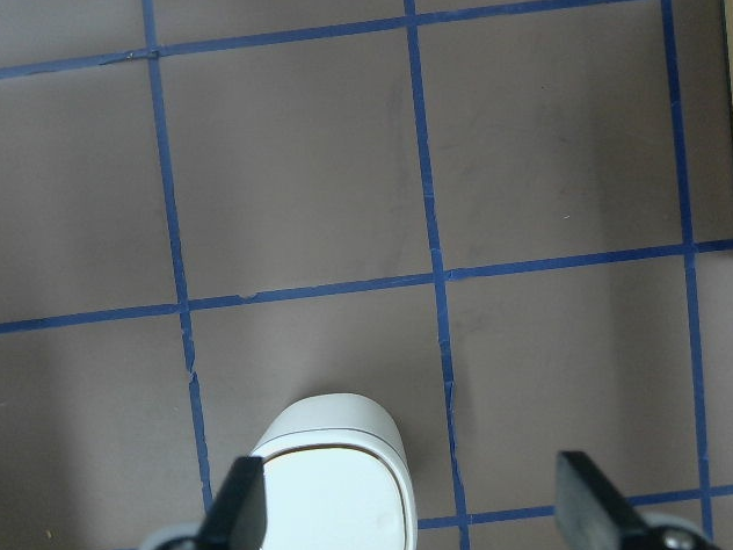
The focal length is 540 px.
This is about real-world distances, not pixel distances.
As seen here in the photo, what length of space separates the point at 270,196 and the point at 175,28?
6.86 inches

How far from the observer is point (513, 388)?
511mm

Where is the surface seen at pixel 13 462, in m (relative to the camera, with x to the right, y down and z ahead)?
(-0.345, 0.183, 0.525)

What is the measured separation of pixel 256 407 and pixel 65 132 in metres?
0.312

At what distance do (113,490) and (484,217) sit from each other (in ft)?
1.460

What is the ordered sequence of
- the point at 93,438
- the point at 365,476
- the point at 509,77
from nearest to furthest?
the point at 365,476 → the point at 509,77 → the point at 93,438

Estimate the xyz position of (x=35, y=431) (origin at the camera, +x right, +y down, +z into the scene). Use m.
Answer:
(-0.321, 0.151, 0.521)

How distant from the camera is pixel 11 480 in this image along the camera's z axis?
526 millimetres

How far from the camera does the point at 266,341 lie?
511 mm

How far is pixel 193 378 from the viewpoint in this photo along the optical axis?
51.5 centimetres

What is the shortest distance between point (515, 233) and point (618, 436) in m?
0.221

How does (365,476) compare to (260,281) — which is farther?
(260,281)

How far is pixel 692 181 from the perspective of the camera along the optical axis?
19.38 inches

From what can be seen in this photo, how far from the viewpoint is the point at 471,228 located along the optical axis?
1.638 ft

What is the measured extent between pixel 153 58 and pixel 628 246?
18.54 inches

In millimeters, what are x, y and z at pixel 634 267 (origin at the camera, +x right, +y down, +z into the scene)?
(252, -7, 500)

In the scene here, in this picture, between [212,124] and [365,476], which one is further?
[212,124]

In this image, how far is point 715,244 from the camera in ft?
1.630

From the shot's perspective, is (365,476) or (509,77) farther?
(509,77)

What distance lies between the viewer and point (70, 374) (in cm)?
51.6

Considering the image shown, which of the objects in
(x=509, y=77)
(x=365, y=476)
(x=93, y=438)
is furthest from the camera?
(x=93, y=438)

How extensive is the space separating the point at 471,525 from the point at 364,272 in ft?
0.881

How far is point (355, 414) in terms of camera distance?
0.451m
